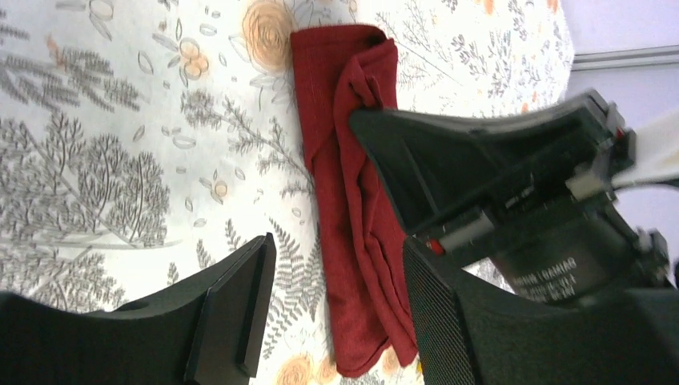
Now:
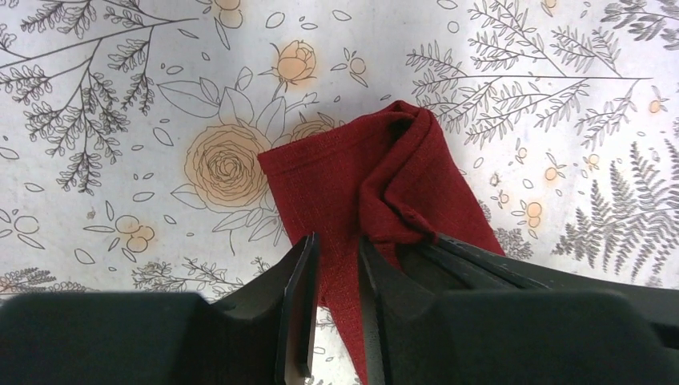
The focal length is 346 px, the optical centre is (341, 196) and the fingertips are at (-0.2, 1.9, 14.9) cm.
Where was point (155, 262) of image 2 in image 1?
[202, 92]
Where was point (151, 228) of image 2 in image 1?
[207, 61]
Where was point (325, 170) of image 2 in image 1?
[335, 51]
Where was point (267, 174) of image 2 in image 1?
[295, 49]
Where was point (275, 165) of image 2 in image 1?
[304, 40]
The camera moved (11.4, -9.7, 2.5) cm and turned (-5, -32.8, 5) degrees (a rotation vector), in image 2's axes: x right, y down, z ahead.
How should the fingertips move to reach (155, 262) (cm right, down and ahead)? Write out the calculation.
In image 1: (202, 92)
Lens distortion: small
Corrected for the turn = (202, 92) rotated by (5, 32.8, -5) degrees = (397, 69)
Parallax in x = 397 − 155 = 242 px
Pixels from centre = 397 − 341 = 56 px
Depth = (focal length × move right − pixels from centre × move ahead) / parallax = (346 × 11.4 − 56 × 2.5) / 242 = (3944.4 − 140) / 242 = 3804.4 / 242 = 15.7 cm
Right of the camera = (x − centre x) × depth / focal length = (155 − 341) × 15.7 / 346 = -8.4 cm
Down from the camera = (y − centre y) × depth / focal length = (262 − 196) × 15.7 / 346 = 3.0 cm
From the fingertips = (right, down, depth) − fingertips = (-8.4, 3.0, 15.7) − (-0.2, 1.9, 14.9) = (-8.2, 1.1, 0.8) cm
Between the fingers? no
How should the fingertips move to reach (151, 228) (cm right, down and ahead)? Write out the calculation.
In image 1: (207, 61)
Lens distortion: small
Corrected for the turn = (207, 61) rotated by (5, 32.8, -5) degrees = (399, 37)
Parallax in x = 399 − 151 = 248 px
Pixels from centre = 399 − 341 = 58 px
Depth = (focal length × move right − pixels from centre × move ahead) / parallax = (346 × 11.4 − 58 × 2.5) / 248 = (3944.4 − 145) / 248 = 3799.4 / 248 = 15.3 cm
Right of the camera = (x − centre x) × depth / focal length = (151 − 341) × 15.3 / 346 = -8.4 cm
Down from the camera = (y − centre y) × depth / focal length = (228 − 196) × 15.3 / 346 = 1.4 cm
From the fingertips = (right, down, depth) − fingertips = (-8.4, 1.4, 15.3) − (-0.2, 1.9, 14.9) = (-8.2, -0.5, 0.4) cm
Between the fingers? no
